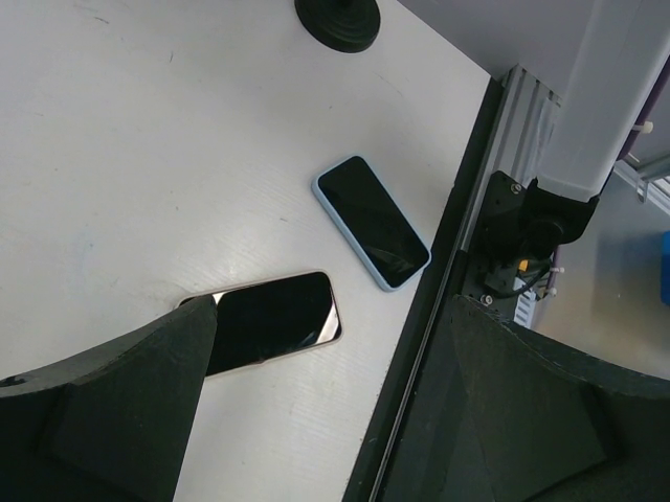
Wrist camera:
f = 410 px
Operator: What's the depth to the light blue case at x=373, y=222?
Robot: That's 45 centimeters.
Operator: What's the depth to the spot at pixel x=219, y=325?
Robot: That's 36 centimeters.
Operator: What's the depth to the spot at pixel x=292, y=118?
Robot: That's 45 centimeters.
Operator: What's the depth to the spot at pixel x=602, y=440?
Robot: That's 6 centimeters.
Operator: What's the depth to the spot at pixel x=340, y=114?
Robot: That's 48 centimeters.
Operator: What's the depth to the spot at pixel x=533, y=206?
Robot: That's 41 centimeters.
